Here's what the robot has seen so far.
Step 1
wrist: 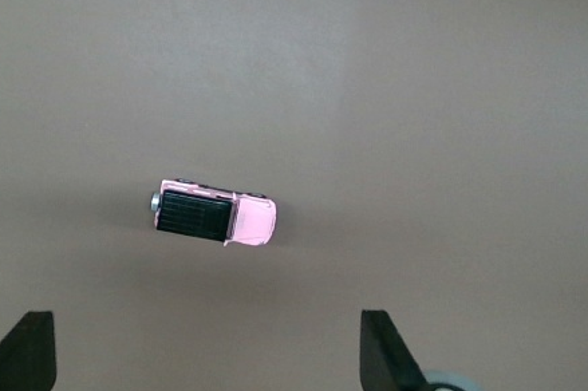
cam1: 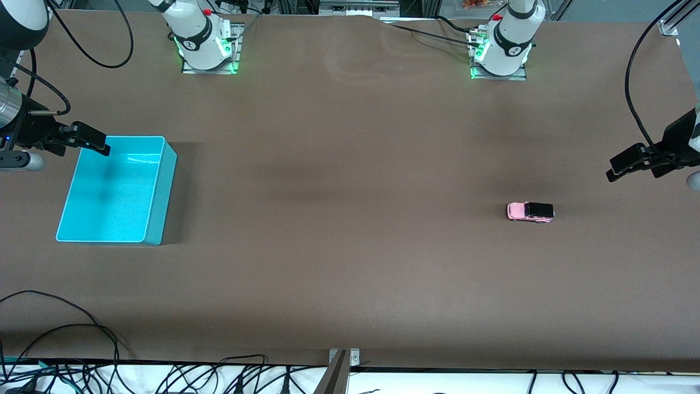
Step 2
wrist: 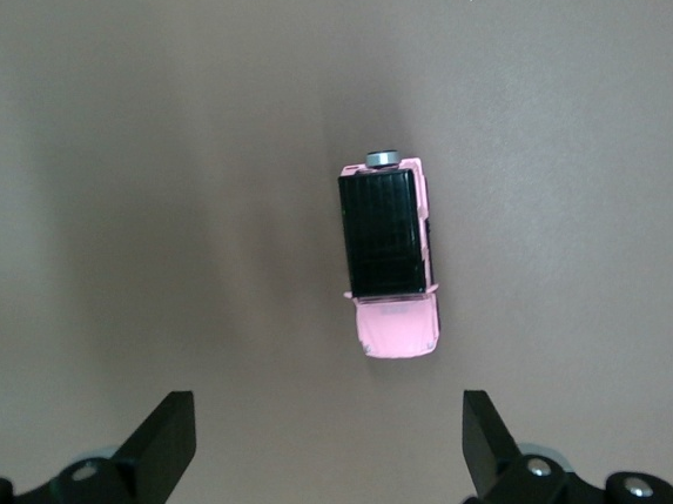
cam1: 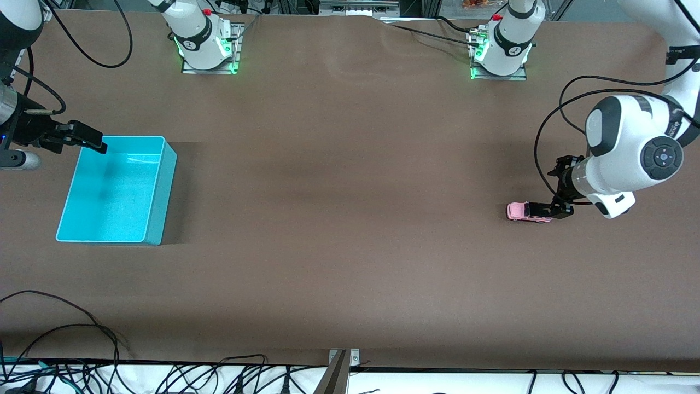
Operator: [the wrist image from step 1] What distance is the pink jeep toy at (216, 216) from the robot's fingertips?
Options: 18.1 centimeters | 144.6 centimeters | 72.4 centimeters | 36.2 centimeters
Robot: 36.2 centimeters
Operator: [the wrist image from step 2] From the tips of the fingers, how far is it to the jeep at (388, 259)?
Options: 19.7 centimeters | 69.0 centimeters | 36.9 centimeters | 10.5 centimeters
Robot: 10.5 centimeters
